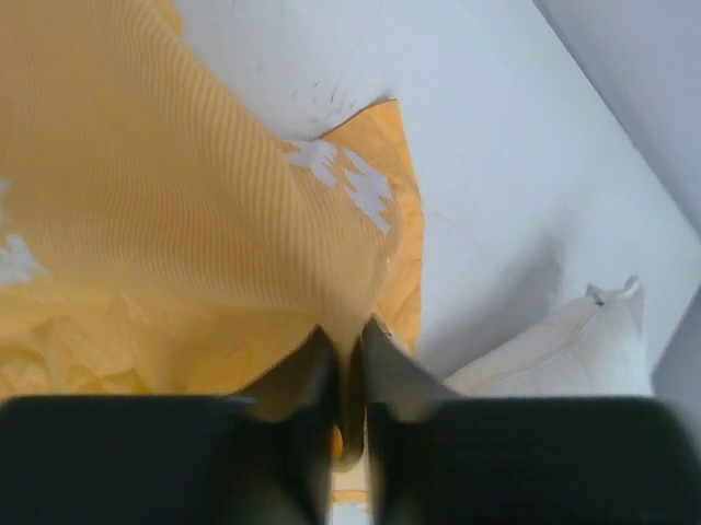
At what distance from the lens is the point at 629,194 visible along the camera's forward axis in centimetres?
65.3

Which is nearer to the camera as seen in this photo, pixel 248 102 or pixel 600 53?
pixel 248 102

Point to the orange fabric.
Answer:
(198, 219)

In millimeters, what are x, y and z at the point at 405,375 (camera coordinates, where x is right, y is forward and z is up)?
(11, 88, -22)

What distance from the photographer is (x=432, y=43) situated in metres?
0.437

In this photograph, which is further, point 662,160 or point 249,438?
point 662,160

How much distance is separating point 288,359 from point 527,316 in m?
0.570

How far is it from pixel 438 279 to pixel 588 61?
0.347 metres

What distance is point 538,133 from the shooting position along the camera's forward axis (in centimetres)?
53.4

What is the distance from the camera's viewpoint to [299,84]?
38.5cm

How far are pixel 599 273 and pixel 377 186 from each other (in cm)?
44.7

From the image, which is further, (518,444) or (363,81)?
(363,81)

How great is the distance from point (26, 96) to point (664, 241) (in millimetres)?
875

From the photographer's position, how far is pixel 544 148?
0.545 meters

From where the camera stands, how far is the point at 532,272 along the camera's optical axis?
58.6 cm

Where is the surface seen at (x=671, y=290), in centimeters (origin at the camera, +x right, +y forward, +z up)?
(58.8, 78.2, -3.9)

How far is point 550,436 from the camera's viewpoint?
32 mm

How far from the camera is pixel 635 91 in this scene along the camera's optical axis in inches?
22.06
